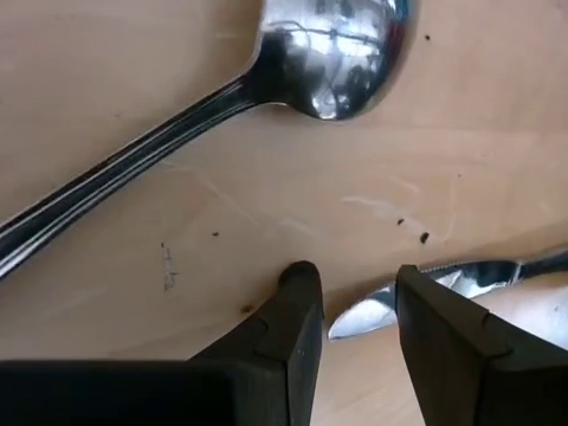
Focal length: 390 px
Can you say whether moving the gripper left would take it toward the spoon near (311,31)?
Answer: Yes
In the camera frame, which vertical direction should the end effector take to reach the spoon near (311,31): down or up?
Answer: up
